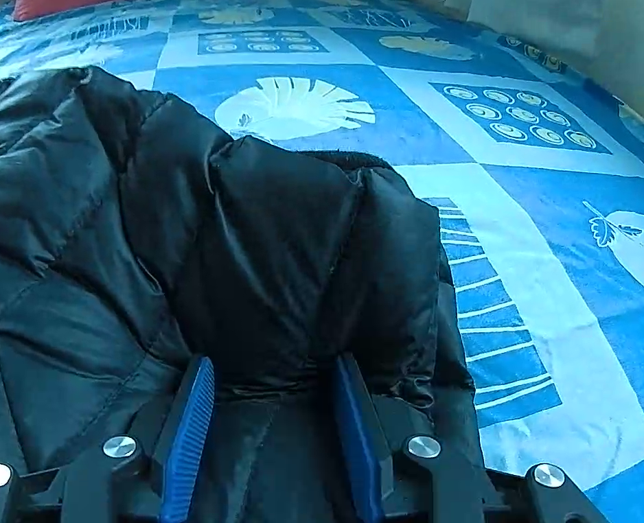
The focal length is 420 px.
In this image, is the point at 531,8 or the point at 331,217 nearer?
the point at 331,217

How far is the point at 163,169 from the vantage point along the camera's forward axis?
11.9cm

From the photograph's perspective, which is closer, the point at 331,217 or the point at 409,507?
the point at 409,507

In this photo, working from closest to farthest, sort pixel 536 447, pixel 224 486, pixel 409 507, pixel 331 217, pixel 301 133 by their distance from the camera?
1. pixel 409 507
2. pixel 224 486
3. pixel 331 217
4. pixel 536 447
5. pixel 301 133

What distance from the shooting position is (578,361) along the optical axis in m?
0.175

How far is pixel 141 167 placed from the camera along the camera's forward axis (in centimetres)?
11.9

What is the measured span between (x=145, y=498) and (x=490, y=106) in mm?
451

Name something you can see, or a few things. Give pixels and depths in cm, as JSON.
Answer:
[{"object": "black quilted puffer jacket", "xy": [110, 261], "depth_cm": 11.1}]

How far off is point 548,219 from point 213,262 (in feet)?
0.762

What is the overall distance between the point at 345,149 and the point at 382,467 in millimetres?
259

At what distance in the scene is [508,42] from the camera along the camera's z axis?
60.6 centimetres

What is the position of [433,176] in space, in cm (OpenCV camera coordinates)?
(7.8, -5.8, 28.1)

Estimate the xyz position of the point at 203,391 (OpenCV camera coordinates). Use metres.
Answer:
(-0.029, 0.033, 0.101)

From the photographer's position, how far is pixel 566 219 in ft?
0.845

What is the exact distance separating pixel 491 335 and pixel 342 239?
0.109 m

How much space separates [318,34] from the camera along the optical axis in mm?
566

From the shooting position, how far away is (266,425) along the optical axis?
10.9 centimetres

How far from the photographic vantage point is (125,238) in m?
0.116
